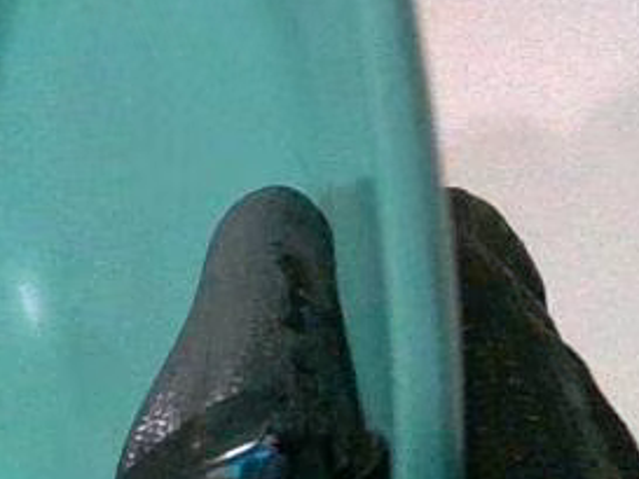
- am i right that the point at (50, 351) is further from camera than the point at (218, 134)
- yes
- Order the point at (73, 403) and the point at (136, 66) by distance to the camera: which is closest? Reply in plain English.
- Going with the point at (136, 66).
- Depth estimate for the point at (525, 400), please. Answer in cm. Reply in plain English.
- Close to 6.7 cm.
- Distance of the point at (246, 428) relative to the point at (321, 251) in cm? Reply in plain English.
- Approximately 2.2 cm.
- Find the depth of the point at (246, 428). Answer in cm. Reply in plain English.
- About 6.3 cm from the camera.
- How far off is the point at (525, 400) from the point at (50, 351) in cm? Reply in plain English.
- It comes to 13.6 cm.
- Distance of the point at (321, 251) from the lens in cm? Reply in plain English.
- Close to 8.1 cm.
